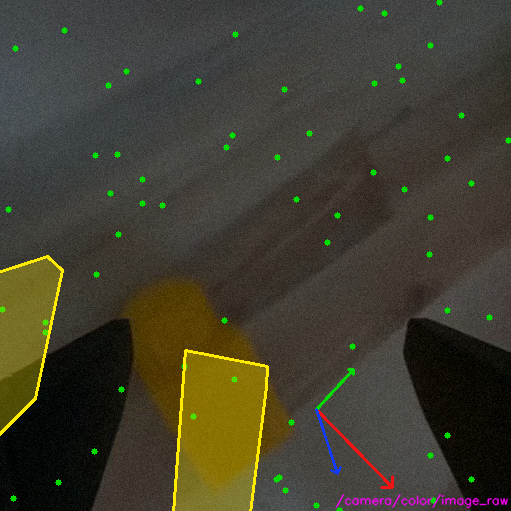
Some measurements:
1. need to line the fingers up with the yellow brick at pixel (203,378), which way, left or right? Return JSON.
{"result": "left"}
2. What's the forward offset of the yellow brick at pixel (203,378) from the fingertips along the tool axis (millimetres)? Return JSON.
{"result_mm": 14}
